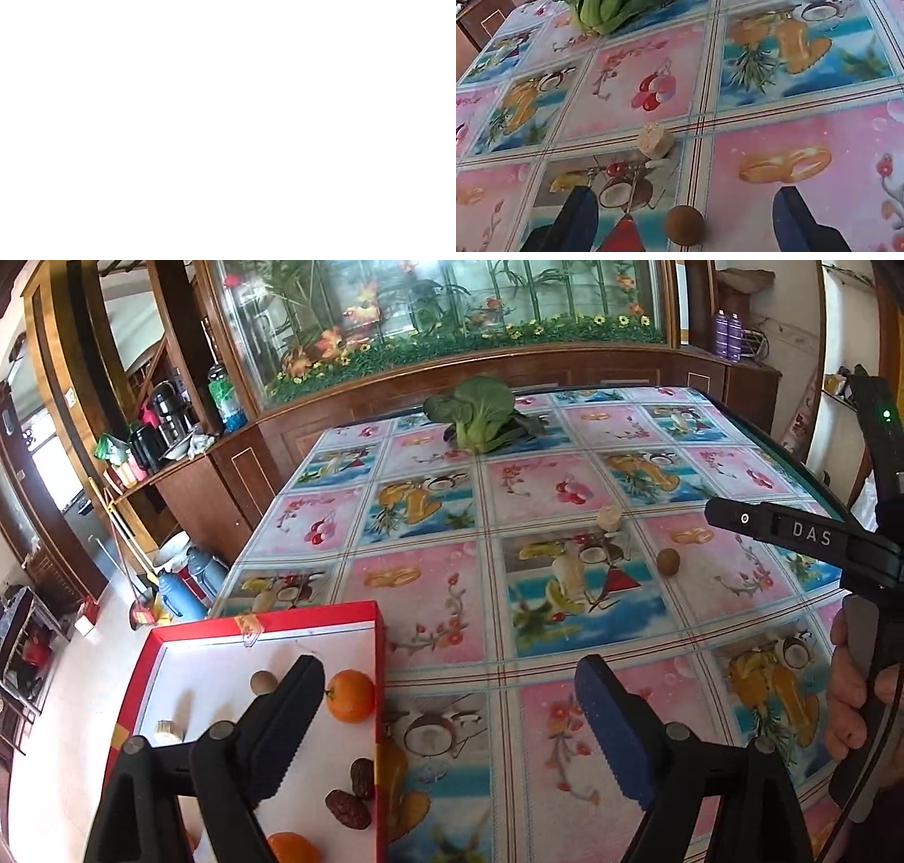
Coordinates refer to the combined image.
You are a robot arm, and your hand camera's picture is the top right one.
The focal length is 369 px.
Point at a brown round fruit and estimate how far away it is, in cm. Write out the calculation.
Position in the image: (686, 226)
Endpoints: (664, 226), (707, 226)
Size in the image = 707 - 664 = 43 px
Real size ≈ 2.2 cm
Distance = focal length × real size / size in the image = 369 × 2.2 / 43 = 18.9 cm
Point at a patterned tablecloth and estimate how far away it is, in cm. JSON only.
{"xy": [868, 64], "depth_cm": 22.7}
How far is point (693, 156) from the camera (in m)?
0.232
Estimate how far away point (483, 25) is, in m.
1.359
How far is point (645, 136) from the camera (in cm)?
24.3
